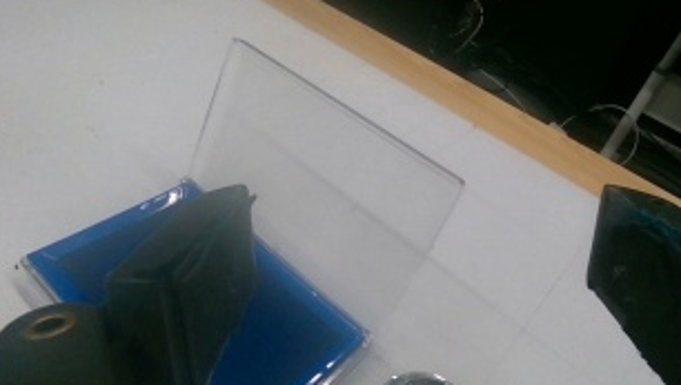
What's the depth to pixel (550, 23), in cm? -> approximately 173.1 cm
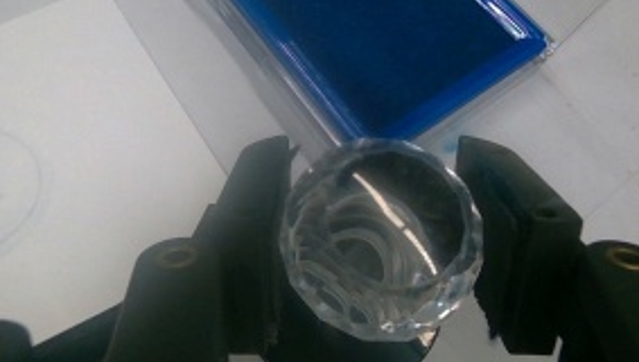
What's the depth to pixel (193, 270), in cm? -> approximately 7.1 cm
